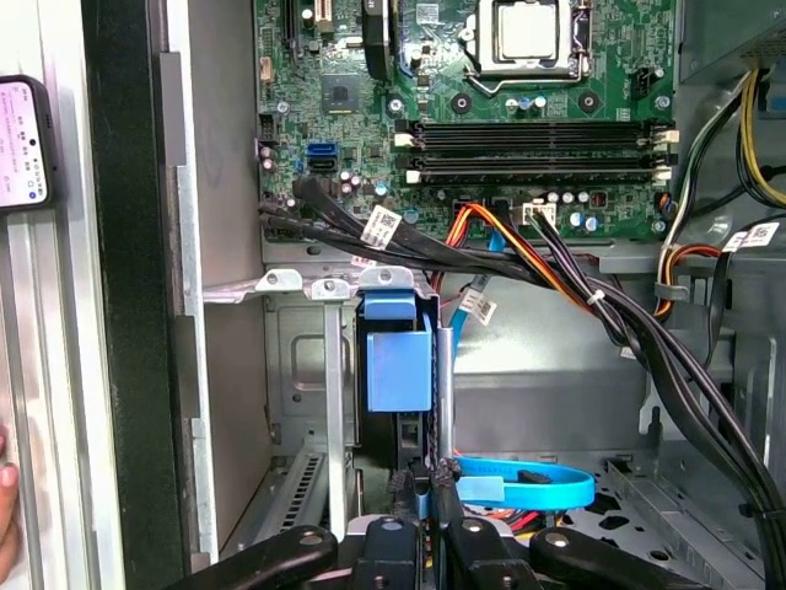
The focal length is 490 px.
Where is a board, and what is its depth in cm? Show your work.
Location: (631, 30)
Endpoints: (276, 119), (669, 119)
Span in the image = 669 - 276 = 393 px
Real span ≈ 23.0 cm
Depth = focal length * real span / span in the image = 490 * 23.0 / 393 = 28.7 cm
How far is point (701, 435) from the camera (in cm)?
19.4
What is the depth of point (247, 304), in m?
0.277
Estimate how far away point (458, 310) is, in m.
0.262
